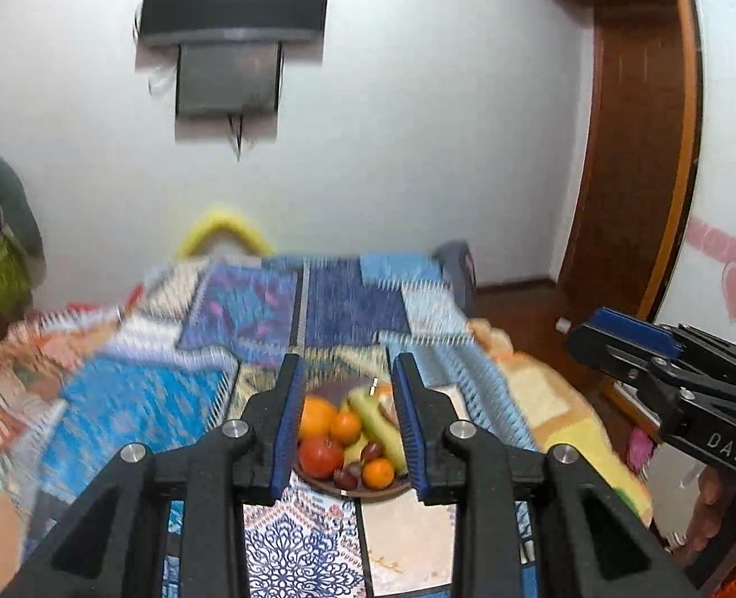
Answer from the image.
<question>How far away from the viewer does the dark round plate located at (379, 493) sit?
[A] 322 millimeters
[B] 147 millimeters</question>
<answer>[A] 322 millimeters</answer>
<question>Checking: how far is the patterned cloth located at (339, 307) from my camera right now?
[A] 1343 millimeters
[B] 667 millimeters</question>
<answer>[B] 667 millimeters</answer>
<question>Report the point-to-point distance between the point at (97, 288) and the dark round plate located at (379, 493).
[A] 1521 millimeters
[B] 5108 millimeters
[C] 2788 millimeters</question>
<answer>[A] 1521 millimeters</answer>
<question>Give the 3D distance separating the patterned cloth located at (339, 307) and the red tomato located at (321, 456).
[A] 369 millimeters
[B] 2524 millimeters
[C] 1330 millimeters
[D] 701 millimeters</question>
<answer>[A] 369 millimeters</answer>
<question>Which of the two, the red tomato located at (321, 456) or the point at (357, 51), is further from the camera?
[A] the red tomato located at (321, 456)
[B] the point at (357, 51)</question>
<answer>[B] the point at (357, 51)</answer>
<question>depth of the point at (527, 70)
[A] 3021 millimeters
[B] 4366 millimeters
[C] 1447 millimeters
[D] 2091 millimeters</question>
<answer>[C] 1447 millimeters</answer>
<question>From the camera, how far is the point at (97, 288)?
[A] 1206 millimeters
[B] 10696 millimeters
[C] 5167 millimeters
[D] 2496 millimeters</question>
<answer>[A] 1206 millimeters</answer>
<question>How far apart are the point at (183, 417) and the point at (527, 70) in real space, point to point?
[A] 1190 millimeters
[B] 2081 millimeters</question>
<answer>[B] 2081 millimeters</answer>
